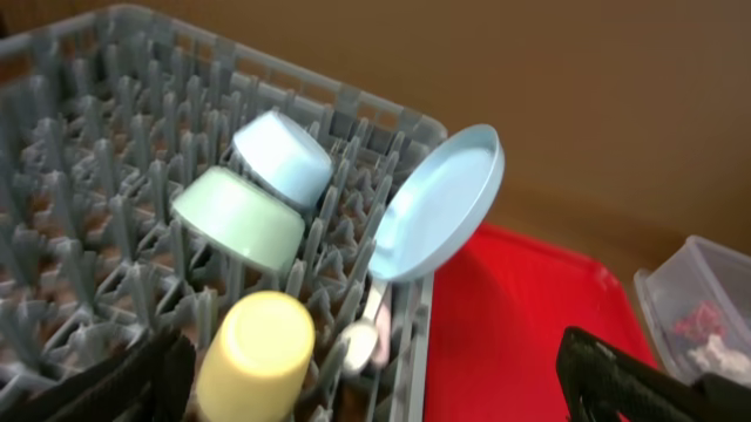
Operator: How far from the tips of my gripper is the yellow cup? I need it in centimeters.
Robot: 14.7 cm.
